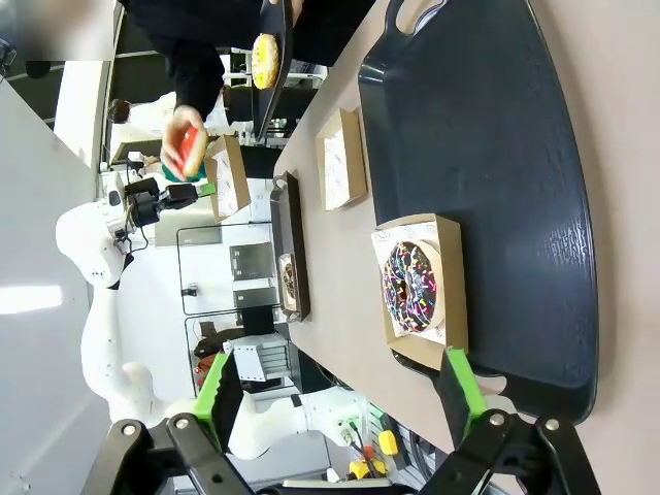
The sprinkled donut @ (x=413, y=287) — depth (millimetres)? 358 millimetres
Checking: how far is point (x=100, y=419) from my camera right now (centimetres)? 288.1 centimetres
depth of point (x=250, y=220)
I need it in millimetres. 4231 millimetres
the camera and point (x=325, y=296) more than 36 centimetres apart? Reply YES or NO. YES
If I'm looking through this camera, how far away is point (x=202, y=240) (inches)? 157.9 inches
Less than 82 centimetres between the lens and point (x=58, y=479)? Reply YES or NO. NO
